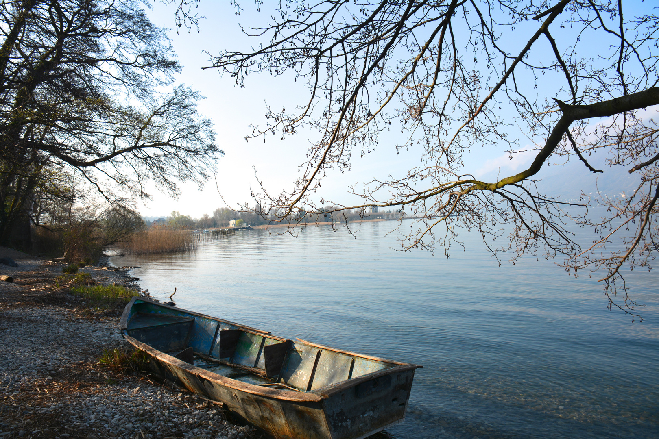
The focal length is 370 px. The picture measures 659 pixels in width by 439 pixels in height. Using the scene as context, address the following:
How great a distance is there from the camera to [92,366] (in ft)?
19.9

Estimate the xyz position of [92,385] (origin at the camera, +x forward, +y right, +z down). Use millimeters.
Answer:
(5246, -3381, 2373)

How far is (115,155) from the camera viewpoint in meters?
16.7

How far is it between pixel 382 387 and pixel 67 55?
11.7 meters

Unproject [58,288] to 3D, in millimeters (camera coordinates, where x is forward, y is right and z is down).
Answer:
(11898, -8747, 2241)

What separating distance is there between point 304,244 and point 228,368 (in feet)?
126

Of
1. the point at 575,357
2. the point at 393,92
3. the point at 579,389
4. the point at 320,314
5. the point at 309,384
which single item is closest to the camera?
the point at 393,92

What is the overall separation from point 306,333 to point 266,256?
76.3ft

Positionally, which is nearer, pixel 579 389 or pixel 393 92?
pixel 393 92

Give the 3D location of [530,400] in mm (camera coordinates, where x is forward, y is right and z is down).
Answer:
(6344, 3458, 3115)

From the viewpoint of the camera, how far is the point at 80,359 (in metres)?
6.30

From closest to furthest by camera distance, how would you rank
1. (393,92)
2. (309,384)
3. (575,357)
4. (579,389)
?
(393,92) → (309,384) → (579,389) → (575,357)

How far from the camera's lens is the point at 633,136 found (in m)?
5.18

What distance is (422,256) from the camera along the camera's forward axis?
2803 cm

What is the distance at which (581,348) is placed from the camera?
28.3 ft

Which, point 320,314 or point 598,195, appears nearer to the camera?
point 598,195

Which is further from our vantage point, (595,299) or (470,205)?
(595,299)

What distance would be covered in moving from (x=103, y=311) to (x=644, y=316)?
15.4 m

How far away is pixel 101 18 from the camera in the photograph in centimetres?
1111

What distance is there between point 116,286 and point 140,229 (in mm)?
22115

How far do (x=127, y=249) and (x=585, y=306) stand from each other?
3885cm

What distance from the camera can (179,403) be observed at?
16.6 feet

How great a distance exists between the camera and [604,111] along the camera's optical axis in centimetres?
366
